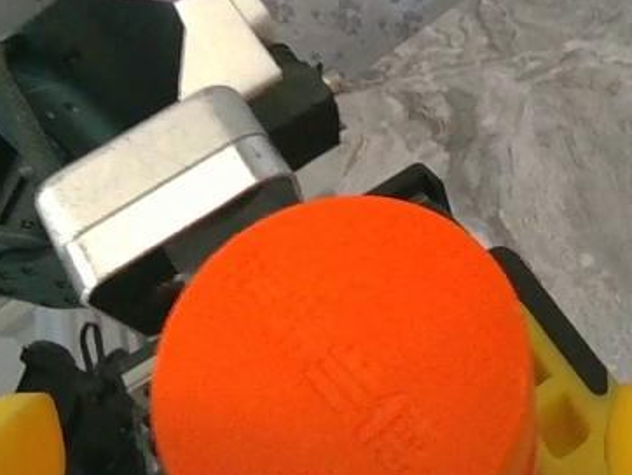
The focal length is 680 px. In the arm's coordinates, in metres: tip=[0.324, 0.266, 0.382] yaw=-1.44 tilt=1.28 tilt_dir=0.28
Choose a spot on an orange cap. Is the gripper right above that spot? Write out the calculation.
Orange cap: at (343, 392)
Going straight down, the gripper lands at: (334, 421)
Gap right in the image: about 0.008 m
Gap up in the image: about -0.004 m
Image right, in the arm's axes = (cos(yaw), sin(yaw)) = (cos(-1.44), sin(-1.44)) = (0.130, -0.991)
Image up, in the arm's axes = (-sin(yaw), cos(yaw)) = (0.991, 0.130)
Move = gap right * image right + gap up * image up = 0.008 * (0.130, -0.991) + (-0.004) * (0.991, 0.130) = (-0.003, -0.008) m
Target = tip + move = (0.324, 0.266) + (-0.003, -0.008) = (0.321, 0.258) m
Length of the move = sqrt((-0.003)^2 + (-0.008)^2) = 0.009 m
Lined up (within 0.02 m)? 0.009 < 0.02, so yes
